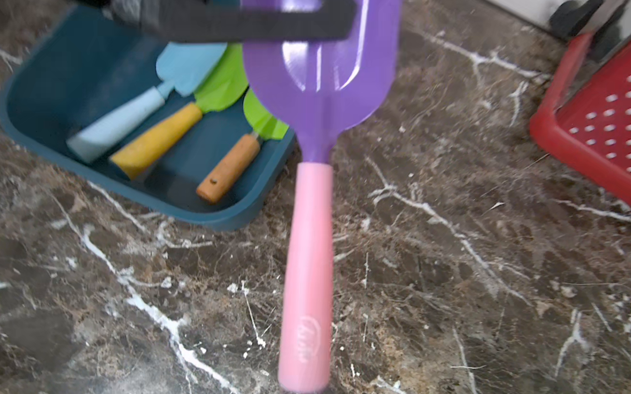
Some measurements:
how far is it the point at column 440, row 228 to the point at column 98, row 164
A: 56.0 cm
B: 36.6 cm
B: 36.6 cm
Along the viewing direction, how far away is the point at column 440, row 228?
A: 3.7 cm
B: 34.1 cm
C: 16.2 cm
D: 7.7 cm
B: 34.1 cm
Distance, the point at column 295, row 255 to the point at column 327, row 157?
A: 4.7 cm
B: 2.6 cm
A: 4.7 cm
